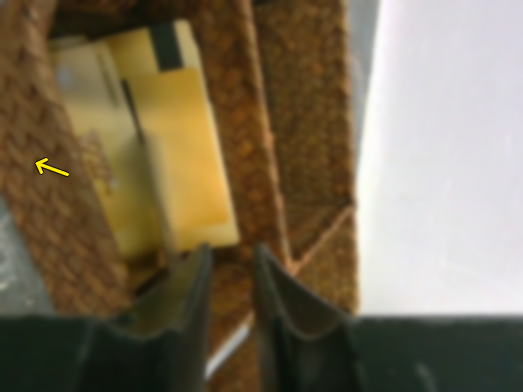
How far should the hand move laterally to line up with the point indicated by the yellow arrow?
6.4 cm left

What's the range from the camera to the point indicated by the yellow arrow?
About 12.2 cm

